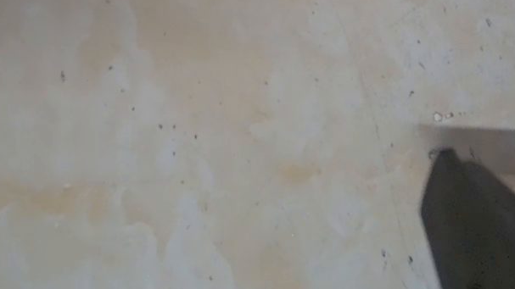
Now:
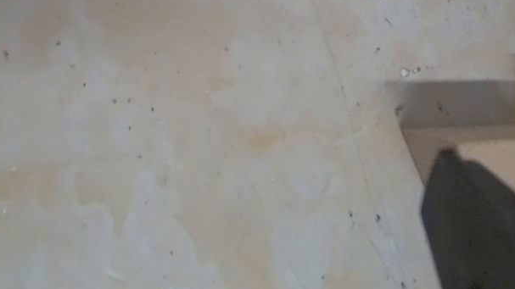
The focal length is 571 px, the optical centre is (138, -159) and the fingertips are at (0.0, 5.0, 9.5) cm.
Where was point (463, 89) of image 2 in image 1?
[495, 137]
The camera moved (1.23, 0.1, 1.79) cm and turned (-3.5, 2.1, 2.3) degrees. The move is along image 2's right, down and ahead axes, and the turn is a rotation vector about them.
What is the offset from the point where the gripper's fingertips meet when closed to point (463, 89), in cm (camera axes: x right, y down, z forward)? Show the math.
Match in image 1: (495, 137)
Lens distortion: small, but non-square pixels can throw off triangulation
Depth ≈ 24.3 cm
Right of the camera ≈ 13.8 cm
Down from the camera ≈ 9.9 cm
Offset = (right, down, depth) - fingertips = (13.8, 9.9, 24.3) - (0.0, 5.0, 9.5) = (13.8, 4.9, 14.8) cm
Between the fingers? no
